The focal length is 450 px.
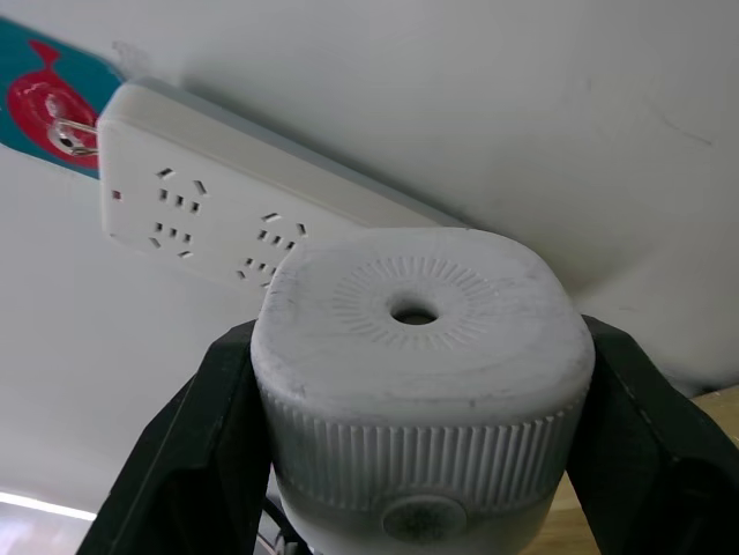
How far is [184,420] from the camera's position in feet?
0.21

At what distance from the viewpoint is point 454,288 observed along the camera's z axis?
0.281 feet

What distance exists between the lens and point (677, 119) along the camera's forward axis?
16.2 centimetres

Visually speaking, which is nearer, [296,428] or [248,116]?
[296,428]

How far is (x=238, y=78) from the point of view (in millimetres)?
170

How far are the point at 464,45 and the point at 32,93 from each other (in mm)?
170

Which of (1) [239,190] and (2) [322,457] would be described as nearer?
(2) [322,457]

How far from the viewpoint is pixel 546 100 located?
161mm

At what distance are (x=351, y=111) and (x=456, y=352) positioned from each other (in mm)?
132

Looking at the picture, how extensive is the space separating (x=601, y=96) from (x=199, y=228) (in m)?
0.16

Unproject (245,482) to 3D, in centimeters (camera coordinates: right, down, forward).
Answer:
(-1.9, 3.1, 6.8)

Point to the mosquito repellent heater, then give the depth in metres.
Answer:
[420, 348], 0.071 metres

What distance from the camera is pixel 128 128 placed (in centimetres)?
15.9

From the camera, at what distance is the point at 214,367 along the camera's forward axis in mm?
73

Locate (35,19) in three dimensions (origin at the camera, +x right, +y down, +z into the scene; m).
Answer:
(-0.120, -0.092, 0.162)

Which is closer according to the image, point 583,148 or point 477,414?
point 477,414

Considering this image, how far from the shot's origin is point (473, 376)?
65mm
